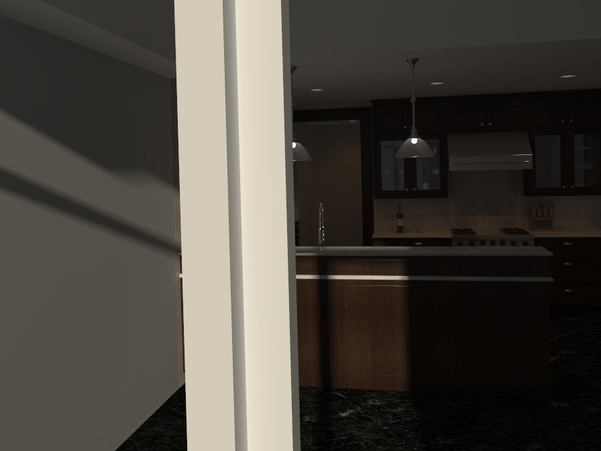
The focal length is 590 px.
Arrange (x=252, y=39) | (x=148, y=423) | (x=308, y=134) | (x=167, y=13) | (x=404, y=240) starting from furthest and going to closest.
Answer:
(x=308, y=134) → (x=404, y=240) → (x=148, y=423) → (x=167, y=13) → (x=252, y=39)

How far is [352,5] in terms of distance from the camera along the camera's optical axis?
4.34 m

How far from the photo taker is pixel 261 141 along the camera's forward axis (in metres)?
0.79

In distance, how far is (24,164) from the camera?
2851mm

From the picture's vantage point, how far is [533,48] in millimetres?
4391

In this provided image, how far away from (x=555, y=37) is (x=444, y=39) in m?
0.76

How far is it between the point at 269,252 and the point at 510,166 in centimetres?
664

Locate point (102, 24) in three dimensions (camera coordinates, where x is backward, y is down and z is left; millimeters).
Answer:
(-2979, -1041, 1026)

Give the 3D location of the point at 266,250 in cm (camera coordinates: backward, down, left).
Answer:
(-81, 3, 5)

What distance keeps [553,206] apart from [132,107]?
216 inches

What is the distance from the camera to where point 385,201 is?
7802 millimetres

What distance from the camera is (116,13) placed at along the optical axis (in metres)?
3.12

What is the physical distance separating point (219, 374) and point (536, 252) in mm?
4029

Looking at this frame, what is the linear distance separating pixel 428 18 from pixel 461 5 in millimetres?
246

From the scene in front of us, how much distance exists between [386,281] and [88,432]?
231cm

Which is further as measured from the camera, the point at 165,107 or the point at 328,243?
the point at 328,243

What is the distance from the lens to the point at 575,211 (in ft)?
24.3

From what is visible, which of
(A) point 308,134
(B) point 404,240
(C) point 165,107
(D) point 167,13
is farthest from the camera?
(A) point 308,134

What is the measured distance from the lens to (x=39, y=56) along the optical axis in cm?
295

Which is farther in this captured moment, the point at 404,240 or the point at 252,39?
the point at 404,240

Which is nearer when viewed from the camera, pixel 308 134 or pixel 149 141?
pixel 149 141

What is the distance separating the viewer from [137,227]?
409 cm

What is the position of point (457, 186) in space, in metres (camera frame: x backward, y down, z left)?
(-7.63, -0.50, -2.01)
